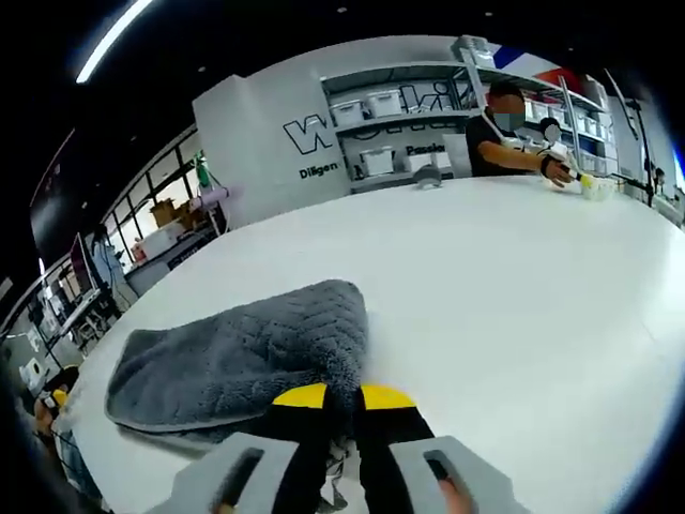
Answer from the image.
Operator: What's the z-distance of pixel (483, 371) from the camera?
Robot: 14 cm from the camera.
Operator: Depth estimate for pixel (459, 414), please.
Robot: Close to 12 cm.
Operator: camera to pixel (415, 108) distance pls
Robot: Around 196 cm.
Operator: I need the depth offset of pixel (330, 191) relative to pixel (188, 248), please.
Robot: It's 51 cm farther away.
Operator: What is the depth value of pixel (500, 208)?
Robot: Roughly 44 cm.
